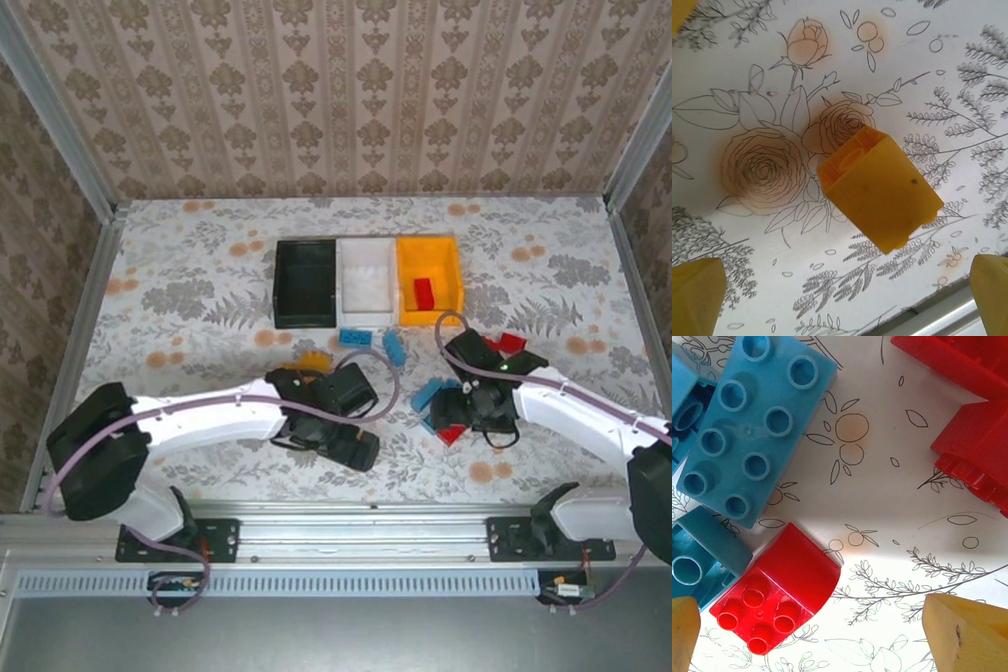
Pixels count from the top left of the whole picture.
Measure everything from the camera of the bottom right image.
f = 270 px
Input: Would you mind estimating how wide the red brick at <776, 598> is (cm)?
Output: 3.2cm
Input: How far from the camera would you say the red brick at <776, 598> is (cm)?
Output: 10.9cm
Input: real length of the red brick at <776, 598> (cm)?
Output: 5.0cm
